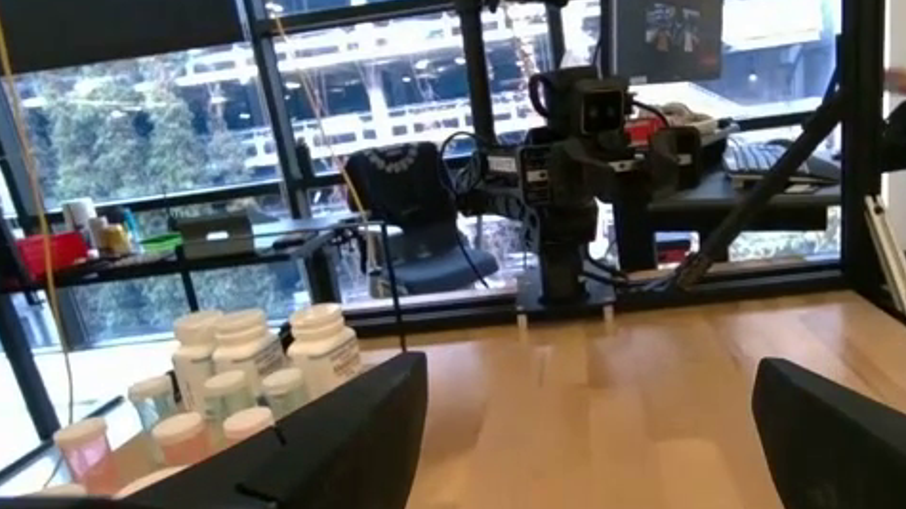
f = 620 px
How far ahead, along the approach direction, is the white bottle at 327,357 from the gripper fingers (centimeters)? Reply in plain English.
The forward offset of the white bottle at 327,357 from the gripper's fingertips along the tool axis is 34.0 cm.
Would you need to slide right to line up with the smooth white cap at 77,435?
nope
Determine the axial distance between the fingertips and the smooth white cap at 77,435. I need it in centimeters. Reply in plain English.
Looking down the gripper's axis, the fingertips are behind the smooth white cap at 77,435 by 22.6 cm.
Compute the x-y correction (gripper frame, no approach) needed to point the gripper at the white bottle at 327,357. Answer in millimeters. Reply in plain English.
The in-plane displacement from the gripper axis to the white bottle at 327,357 amounts to 178 mm to the left and 169 mm down.
